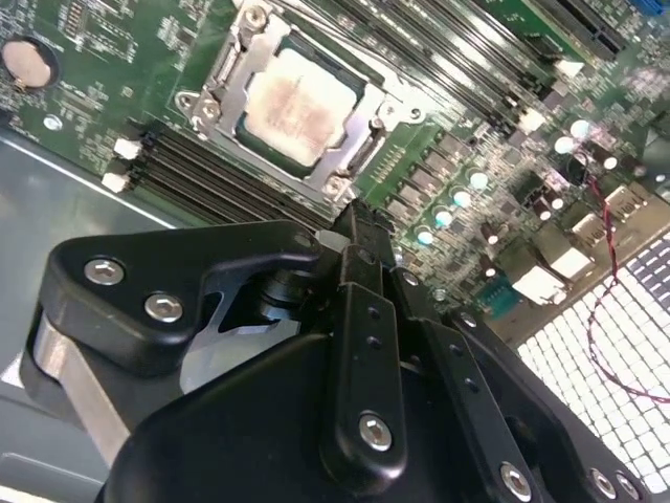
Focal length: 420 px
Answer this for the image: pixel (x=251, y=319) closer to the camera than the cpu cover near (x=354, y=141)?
yes
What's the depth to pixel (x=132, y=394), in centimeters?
approximately 6.4 cm
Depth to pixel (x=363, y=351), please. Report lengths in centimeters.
approximately 7.8 cm
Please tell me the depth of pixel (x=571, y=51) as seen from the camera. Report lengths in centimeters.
approximately 15.4 cm
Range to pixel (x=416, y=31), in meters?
approximately 0.175 m
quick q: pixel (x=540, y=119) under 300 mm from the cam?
yes
